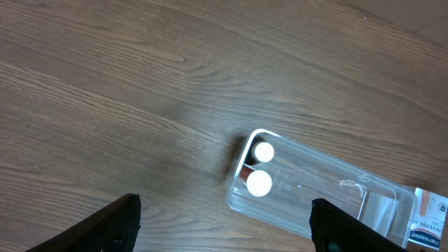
How wide is the white round cap seen at (259, 182) from the gripper's point of view? 3.4 cm
